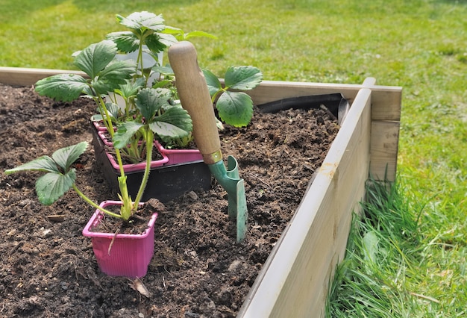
<question>From this vantage point, how far off is the garden trowel?</question>
<answer>108.2 cm</answer>
<question>Judging by depth only, is the young strawberry leaf at pixel column 54, row 172 nearer to the viewer than the black plastic pot at pixel column 158, row 175?</question>
<answer>yes</answer>
<question>how far away is the plant seedling at pixel column 123, row 134 from the camera in this shot</question>
<answer>101.1 cm</answer>
<question>Which is farther away in this picture, the pink plastic pot at pixel column 122, row 247 or the spot at pixel column 36, row 140?</question>
<answer>the spot at pixel column 36, row 140</answer>
<question>is the spot at pixel column 369, row 176 nearer to camera compared to the spot at pixel column 280, row 266</question>
<answer>no</answer>
